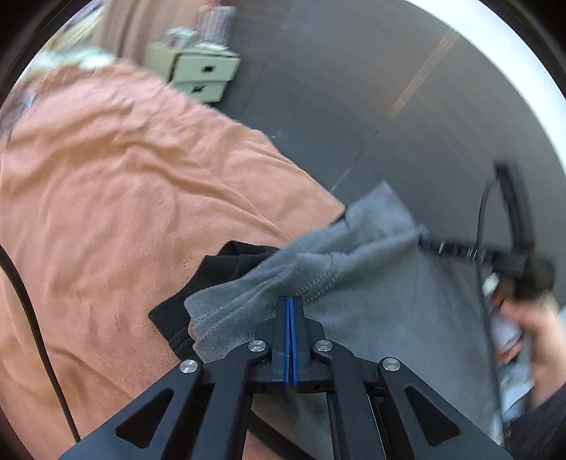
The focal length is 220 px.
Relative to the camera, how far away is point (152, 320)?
103 mm

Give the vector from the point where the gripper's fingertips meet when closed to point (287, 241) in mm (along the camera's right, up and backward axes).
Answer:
(3, 36, -51)

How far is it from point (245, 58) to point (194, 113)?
1.050 m

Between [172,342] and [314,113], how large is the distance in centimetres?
107.1

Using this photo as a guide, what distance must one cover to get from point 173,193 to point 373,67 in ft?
3.224

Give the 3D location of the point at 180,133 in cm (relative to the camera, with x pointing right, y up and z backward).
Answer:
(-12.0, 12.7, -20.6)

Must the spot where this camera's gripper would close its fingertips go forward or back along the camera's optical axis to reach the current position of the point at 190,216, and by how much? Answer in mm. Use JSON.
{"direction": "forward", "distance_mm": 26}

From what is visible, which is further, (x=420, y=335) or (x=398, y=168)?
(x=398, y=168)

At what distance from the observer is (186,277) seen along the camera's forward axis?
128 millimetres

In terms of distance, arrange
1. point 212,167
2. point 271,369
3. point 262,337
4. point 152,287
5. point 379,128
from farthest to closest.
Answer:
point 379,128 > point 212,167 > point 152,287 > point 262,337 > point 271,369

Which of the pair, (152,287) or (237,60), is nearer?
(152,287)

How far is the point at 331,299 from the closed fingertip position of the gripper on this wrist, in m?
0.035

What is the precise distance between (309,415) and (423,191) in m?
1.018

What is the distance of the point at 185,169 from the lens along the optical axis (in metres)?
0.182

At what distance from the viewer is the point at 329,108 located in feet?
2.799

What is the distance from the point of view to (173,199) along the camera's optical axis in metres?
0.158

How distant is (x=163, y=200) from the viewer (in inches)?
6.04

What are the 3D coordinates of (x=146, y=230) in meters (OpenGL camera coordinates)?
(-0.098, 0.009, -0.133)

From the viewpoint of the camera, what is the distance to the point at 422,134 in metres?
0.701

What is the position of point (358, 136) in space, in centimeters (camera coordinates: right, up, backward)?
(34.0, 48.5, -86.5)

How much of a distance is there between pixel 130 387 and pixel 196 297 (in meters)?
0.069

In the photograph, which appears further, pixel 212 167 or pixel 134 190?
pixel 212 167

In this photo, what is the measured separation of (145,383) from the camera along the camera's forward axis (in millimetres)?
81

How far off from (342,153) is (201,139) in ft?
2.879

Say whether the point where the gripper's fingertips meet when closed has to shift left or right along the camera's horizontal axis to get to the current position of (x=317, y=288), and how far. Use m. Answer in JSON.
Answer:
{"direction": "right", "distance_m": 0.021}

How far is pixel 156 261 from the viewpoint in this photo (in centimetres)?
12.4

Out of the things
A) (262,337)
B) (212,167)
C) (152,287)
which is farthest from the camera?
(212,167)
